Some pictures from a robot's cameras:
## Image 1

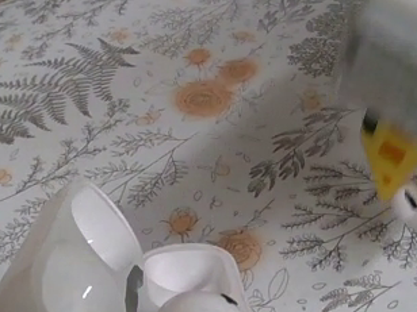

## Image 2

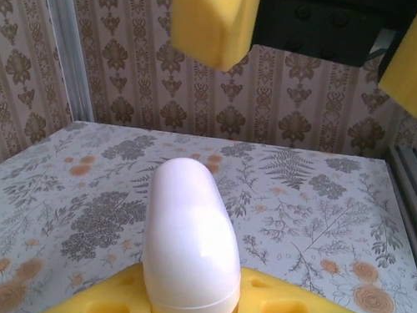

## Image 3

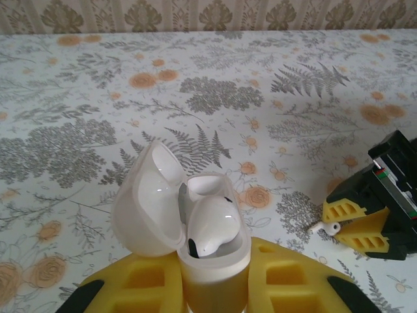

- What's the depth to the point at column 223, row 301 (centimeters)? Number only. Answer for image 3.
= 7
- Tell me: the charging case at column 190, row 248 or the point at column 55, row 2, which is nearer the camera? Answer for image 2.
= charging case at column 190, row 248
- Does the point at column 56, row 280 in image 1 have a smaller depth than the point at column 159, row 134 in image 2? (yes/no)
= Yes.
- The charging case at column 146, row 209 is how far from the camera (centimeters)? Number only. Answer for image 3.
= 6
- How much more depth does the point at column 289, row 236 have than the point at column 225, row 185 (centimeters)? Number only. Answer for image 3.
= 17
